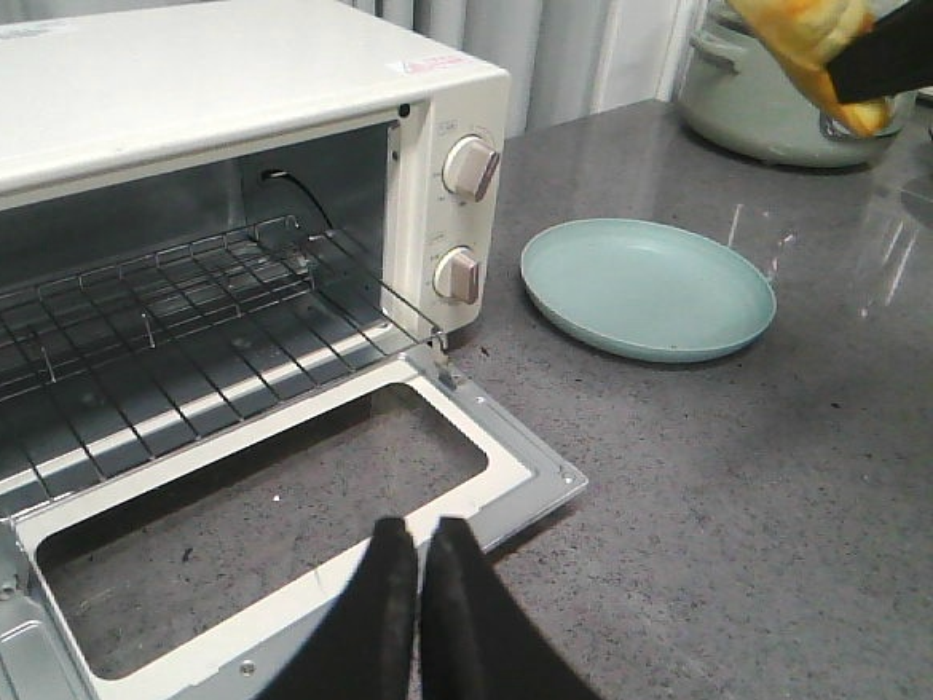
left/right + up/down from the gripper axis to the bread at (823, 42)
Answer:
right by 181 mm and up by 77 mm
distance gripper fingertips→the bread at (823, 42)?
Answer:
approximately 339 mm
